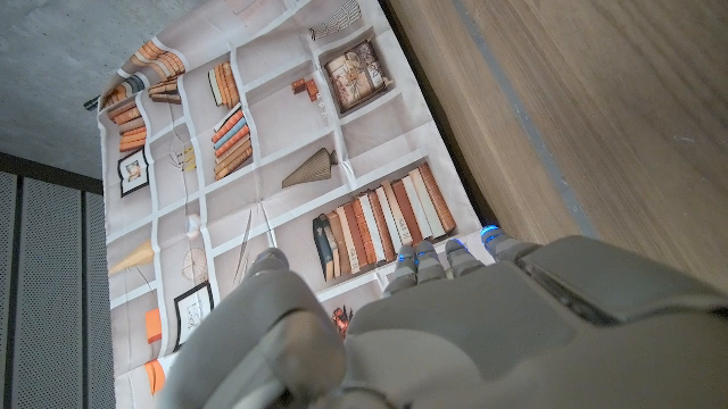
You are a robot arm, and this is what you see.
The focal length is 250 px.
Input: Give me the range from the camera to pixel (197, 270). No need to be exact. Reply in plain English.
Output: Somewhere near 56 cm.
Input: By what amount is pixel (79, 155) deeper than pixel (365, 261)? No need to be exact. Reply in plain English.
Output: Pixel (79, 155) sits 67 cm further back.
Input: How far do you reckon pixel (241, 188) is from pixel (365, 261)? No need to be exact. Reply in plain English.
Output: Roughly 34 cm.
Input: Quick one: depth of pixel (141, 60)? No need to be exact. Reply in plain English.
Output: Estimated at 72 cm.
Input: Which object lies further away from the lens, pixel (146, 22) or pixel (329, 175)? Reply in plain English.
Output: Probably pixel (146, 22).
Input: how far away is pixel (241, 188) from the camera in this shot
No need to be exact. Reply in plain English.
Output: About 58 cm.
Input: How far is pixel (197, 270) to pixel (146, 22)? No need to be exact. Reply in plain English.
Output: Around 81 cm.
